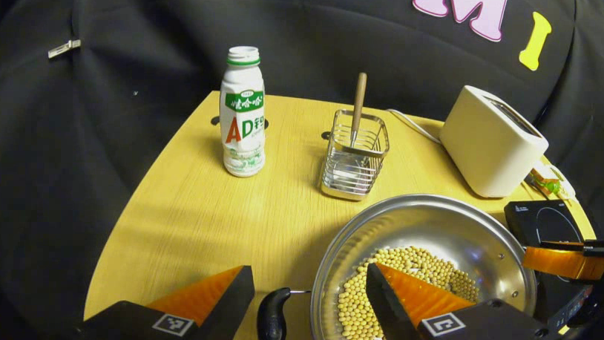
Depth order question: does the spot at column 478, row 67 come after the spot at column 243, row 128 going away from the camera? True or false?
true
Which is the far one, the milk bottle seen at column 243, row 113 or the spot at column 300, row 158?
Probably the spot at column 300, row 158.
Along the viewing direction, how far away is the steel pot seen at column 429, row 223? I need it in centimeters.
Close to 26.3 cm.
How much distance separates the camera from the spot at column 435, row 189? I need it in centimeters.
Its depth is about 37.5 cm.
